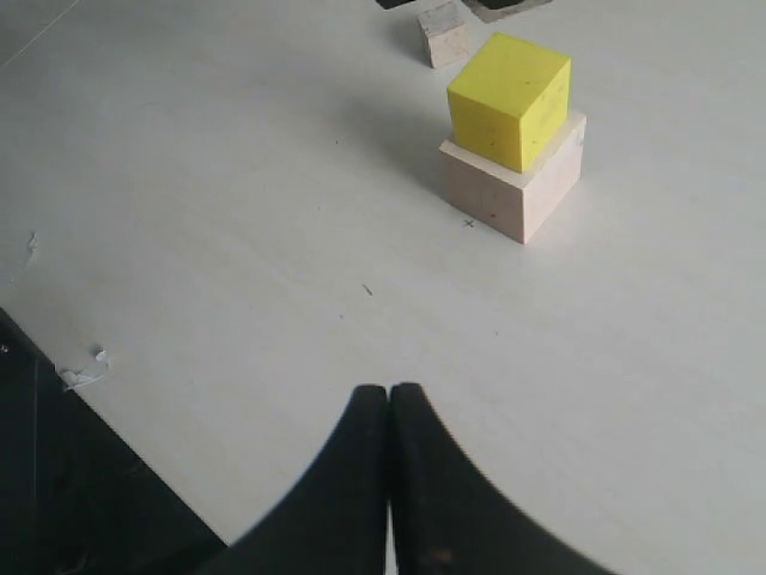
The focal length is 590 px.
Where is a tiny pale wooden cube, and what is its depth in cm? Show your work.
Pixel: (443, 26)
Endpoints: (423, 42), (465, 26)
Span in the image = sqrt((465 - 423)^2 + (42 - 26)^2) = 45 px
True span: about 4.3 cm
Distance = focal length * true span / span in the image = 590 * 4.3 / 45 = 56.4 cm
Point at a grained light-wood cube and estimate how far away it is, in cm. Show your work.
Pixel: (504, 198)
Endpoints: (448, 199), (580, 170)
Span in the image = sqrt((580 - 448)^2 + (199 - 170)^2) = 135 px
True span: about 11.1 cm
Distance = focal length * true span / span in the image = 590 * 11.1 / 135 = 48.5 cm
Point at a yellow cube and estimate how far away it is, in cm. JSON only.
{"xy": [509, 98], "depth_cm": 39.0}
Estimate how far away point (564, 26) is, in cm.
60.5
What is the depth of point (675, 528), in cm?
37.6
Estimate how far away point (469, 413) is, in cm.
43.7
